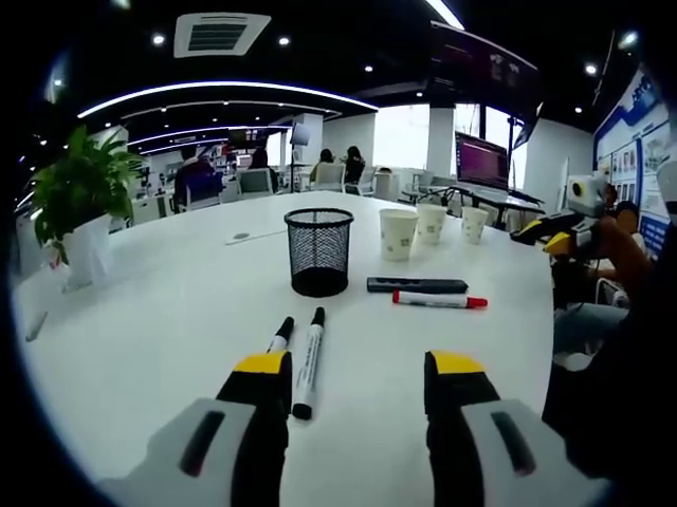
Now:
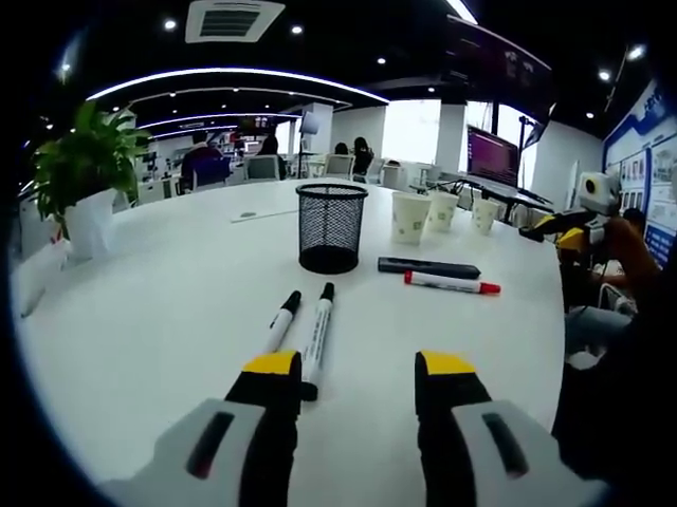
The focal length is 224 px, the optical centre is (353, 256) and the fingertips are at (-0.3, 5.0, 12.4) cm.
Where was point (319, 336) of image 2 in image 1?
[311, 361]
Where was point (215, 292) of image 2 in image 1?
[213, 318]
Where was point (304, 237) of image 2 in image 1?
[294, 262]
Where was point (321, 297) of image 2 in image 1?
[312, 322]
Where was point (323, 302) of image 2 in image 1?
[314, 328]
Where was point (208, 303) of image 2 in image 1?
[208, 330]
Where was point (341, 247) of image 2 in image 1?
[331, 269]
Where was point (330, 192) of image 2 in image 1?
[317, 219]
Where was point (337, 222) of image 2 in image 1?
[326, 246]
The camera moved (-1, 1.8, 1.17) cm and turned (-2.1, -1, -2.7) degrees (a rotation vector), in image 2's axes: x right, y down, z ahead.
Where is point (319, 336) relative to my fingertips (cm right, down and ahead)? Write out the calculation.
Same point in image 1: (311, 361)
Lens distortion: too large to triangulate
Estimated depth ~ 16.7 cm
Right of the camera ~ -2.7 cm
Down from the camera ~ 6.3 cm
Offset = (right, down, depth) - fingertips = (-2.7, 6.3, 16.7) - (-0.3, 5.0, 12.4) = (-2.4, 1.3, 4.3) cm
Between the fingers? no
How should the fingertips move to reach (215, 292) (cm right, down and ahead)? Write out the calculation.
Same point in image 1: (213, 318)
Lens distortion: too large to triangulate
Estimated depth ~ 21.4 cm
Right of the camera ~ -15.5 cm
Down from the camera ~ 4.0 cm
Offset = (right, down, depth) - fingertips = (-15.5, 4.0, 21.4) - (-0.3, 5.0, 12.4) = (-15.2, -1.0, 9.0) cm
Between the fingers? no
